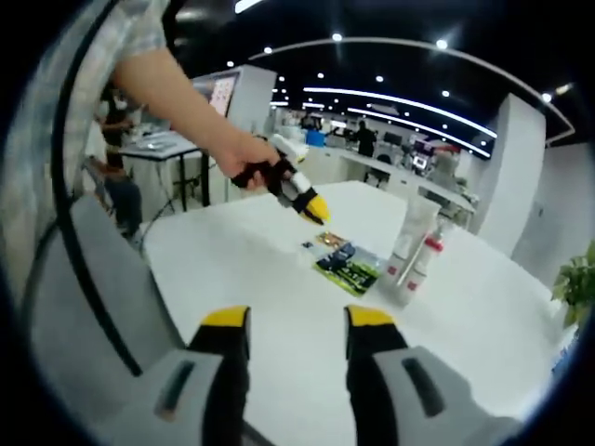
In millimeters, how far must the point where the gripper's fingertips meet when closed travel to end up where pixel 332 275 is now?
233

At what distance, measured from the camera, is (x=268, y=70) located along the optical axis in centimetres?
382.1

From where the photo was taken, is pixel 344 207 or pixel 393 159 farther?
pixel 393 159

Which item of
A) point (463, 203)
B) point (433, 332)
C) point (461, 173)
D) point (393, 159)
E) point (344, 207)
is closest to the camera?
point (433, 332)

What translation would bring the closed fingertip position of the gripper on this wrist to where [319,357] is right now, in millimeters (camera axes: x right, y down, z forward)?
(15, 116, 74)

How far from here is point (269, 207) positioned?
58.5 cm

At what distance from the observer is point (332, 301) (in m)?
0.295

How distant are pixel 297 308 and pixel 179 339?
177 millimetres

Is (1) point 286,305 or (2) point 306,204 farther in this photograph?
(2) point 306,204

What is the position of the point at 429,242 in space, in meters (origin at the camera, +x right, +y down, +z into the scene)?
(0.216, 0.033, 0.267)

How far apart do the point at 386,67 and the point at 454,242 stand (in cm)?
391.5

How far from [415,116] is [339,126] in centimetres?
239.5

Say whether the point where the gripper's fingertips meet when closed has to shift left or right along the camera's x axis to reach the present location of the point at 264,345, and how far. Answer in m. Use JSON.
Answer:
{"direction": "left", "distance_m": 0.054}

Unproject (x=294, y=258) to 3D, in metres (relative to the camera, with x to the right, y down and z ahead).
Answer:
(-0.008, 0.073, 0.382)

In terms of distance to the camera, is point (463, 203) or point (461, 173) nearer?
point (463, 203)

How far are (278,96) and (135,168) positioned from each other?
16.630 feet

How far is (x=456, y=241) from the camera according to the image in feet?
2.031

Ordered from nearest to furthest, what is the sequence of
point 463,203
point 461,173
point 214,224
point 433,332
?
1. point 433,332
2. point 214,224
3. point 463,203
4. point 461,173

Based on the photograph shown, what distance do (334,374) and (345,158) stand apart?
9.802ft

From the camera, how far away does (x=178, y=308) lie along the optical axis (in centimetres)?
22.1

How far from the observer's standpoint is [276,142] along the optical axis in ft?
1.058

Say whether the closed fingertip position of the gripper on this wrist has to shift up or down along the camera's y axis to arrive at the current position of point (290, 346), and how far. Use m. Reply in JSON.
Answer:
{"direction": "down", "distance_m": 0.104}

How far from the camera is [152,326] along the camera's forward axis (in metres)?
0.180

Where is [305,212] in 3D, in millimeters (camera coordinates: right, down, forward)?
(12, -16, 323)

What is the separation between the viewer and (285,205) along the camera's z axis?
13.38 inches

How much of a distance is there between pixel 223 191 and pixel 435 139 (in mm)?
5818

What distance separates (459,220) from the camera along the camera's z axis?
3103 millimetres
